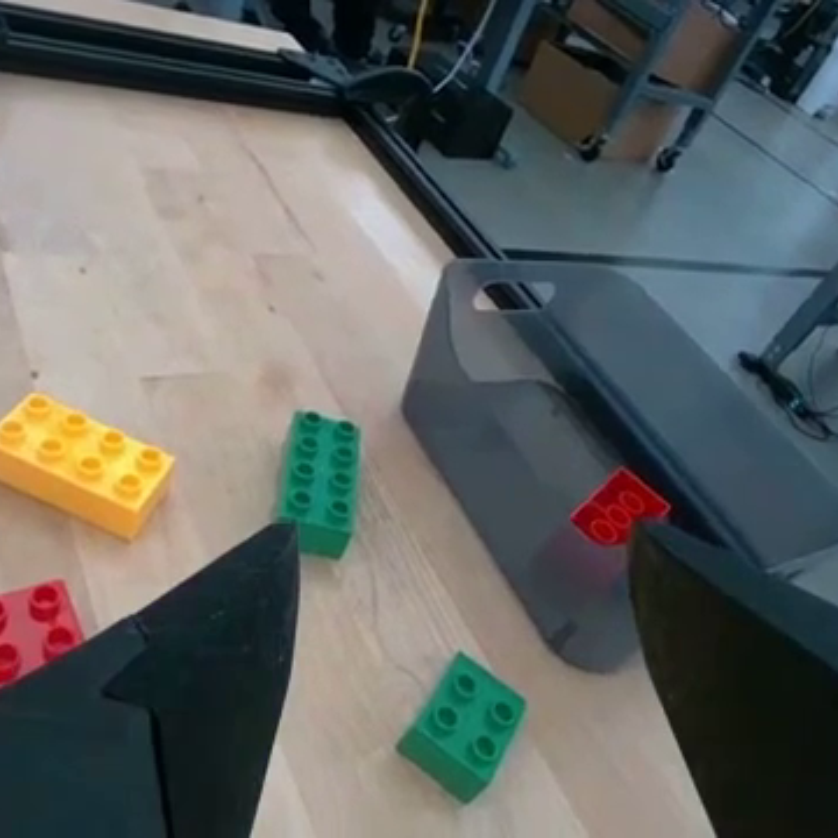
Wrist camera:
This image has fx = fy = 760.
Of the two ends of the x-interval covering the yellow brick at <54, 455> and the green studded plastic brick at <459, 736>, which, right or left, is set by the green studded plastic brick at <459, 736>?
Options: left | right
right
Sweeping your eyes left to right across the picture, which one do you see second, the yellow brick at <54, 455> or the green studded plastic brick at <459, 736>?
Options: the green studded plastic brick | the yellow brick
the green studded plastic brick
